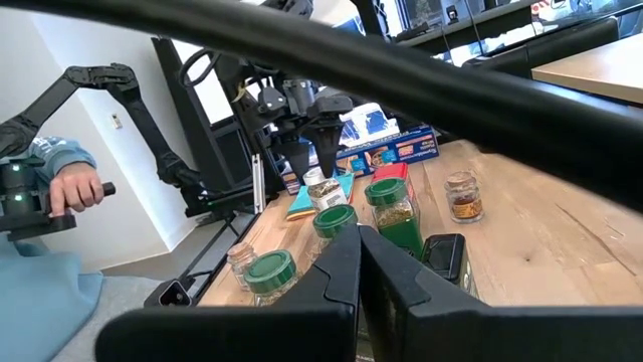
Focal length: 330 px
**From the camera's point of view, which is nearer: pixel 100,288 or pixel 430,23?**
pixel 100,288

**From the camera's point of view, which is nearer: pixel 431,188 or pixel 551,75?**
pixel 551,75

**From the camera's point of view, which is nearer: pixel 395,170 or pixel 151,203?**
pixel 395,170

